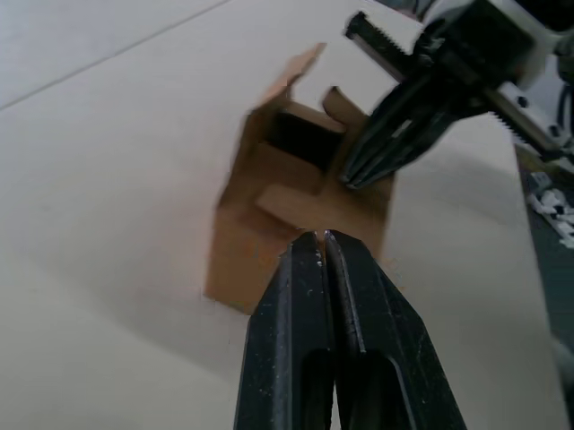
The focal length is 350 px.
distance the spot at pixel (551, 132) to the spot at pixel (94, 94) (millimeters):
284
closer to camera (the spot at pixel (106, 47) vs the spot at pixel (198, 367)):
spot at pixel (198, 367)
the spot at pixel (186, 279) range from camera (millimeters):
180
